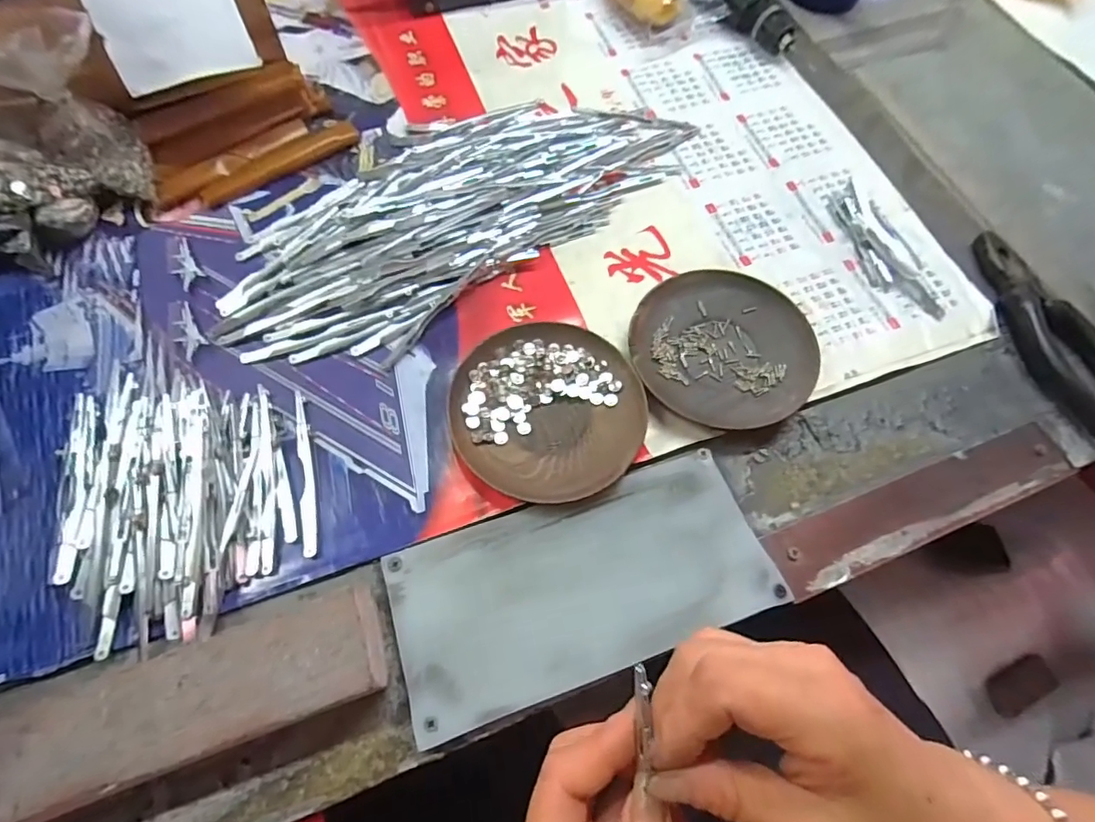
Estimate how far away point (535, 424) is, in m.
0.32
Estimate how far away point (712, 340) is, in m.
0.34
